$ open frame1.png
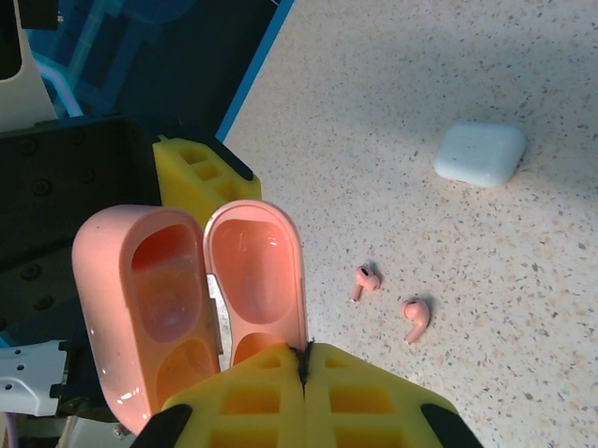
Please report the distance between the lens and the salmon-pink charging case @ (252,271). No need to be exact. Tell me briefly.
Around 86 mm.
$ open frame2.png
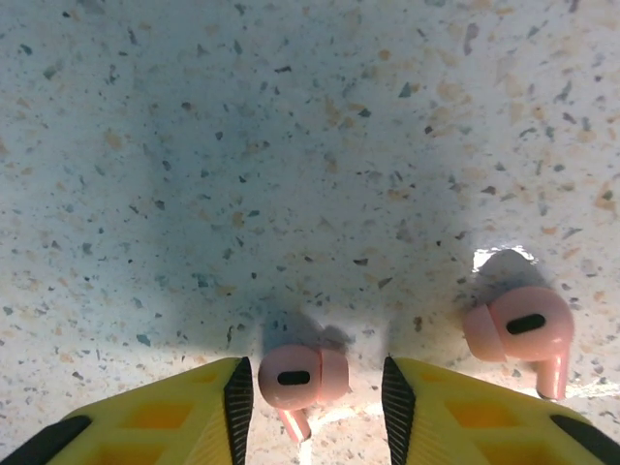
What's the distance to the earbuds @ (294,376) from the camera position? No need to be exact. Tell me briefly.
Maybe 87 mm.
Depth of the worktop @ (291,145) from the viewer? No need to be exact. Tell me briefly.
Estimated at 78 mm.
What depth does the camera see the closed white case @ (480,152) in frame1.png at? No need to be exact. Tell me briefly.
It's about 250 mm away.
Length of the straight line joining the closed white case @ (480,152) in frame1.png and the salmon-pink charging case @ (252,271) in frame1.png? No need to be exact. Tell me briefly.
roughly 220 mm
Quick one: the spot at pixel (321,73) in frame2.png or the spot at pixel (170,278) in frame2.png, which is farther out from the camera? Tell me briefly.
It's the spot at pixel (170,278) in frame2.png.
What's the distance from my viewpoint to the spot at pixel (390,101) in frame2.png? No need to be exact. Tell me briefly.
Its depth is about 73 mm.
